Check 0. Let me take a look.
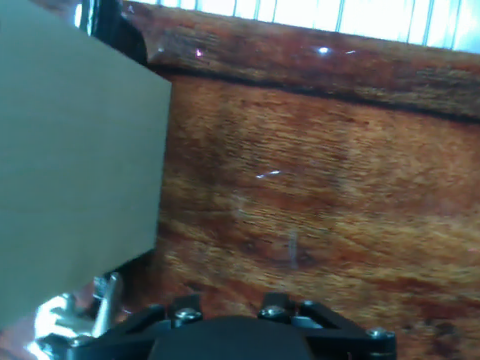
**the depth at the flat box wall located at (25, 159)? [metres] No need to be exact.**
0.23 m.

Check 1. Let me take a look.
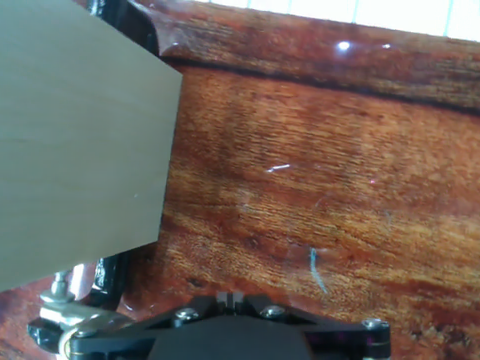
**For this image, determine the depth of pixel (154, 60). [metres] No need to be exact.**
0.38 m.

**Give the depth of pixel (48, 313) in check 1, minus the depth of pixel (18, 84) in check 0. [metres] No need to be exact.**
0.10 m.

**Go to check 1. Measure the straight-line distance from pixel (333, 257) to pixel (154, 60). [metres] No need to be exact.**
0.23 m.

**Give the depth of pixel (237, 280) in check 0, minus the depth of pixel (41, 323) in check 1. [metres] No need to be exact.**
0.12 m.

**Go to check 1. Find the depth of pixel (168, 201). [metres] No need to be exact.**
0.45 m.

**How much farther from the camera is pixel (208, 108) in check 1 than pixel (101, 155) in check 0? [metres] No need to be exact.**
0.12 m.

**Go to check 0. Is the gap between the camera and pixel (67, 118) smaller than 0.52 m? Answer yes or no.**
Yes.

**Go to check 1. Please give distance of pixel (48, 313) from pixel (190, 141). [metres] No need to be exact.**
0.20 m.

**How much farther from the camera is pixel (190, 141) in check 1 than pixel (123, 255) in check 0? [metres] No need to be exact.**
0.06 m.

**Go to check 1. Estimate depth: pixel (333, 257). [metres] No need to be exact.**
0.41 m.

